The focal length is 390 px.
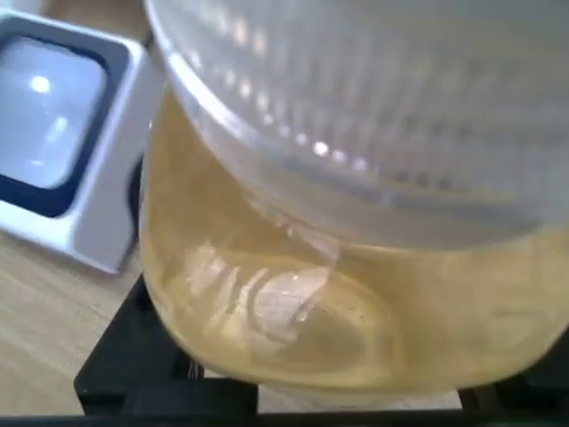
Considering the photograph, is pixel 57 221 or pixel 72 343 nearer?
pixel 57 221

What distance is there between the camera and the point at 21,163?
0.174m

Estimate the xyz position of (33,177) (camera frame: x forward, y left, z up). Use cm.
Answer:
(17.2, 11.2, 1.6)

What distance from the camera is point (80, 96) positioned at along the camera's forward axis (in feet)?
0.578

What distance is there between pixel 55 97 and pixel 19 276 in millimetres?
110

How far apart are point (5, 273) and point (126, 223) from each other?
0.087 metres

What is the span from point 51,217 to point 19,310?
0.279 feet

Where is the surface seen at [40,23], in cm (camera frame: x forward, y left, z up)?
(18.6, 11.8, 9.2)

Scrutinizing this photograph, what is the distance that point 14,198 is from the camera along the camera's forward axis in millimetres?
171

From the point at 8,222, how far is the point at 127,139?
2.49 inches

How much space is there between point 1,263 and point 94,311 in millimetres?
67

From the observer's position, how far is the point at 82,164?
16.9 centimetres

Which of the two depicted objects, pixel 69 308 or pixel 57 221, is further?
pixel 69 308

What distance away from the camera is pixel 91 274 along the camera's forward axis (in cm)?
21.7

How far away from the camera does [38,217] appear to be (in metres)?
0.168

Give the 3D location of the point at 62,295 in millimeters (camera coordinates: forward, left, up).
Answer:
(215, 124, -46)

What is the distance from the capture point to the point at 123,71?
0.567 ft

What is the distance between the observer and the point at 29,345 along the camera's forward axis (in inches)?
8.21

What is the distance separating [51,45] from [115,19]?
0.337ft

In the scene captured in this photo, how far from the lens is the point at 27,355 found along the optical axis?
0.679ft
